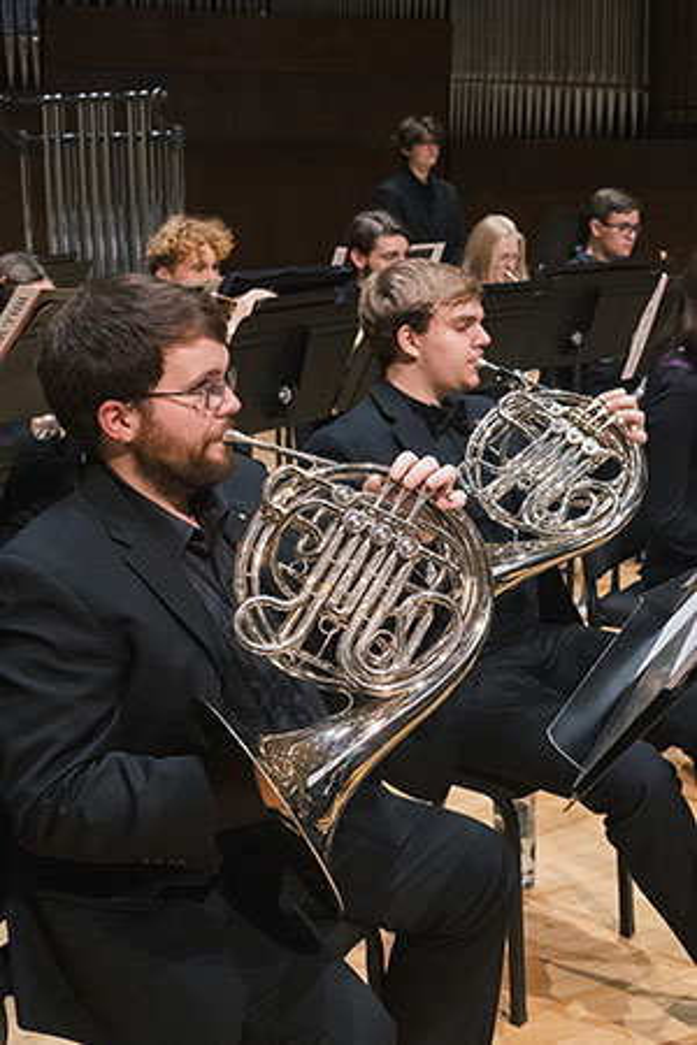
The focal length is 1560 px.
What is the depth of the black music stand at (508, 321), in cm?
461.3
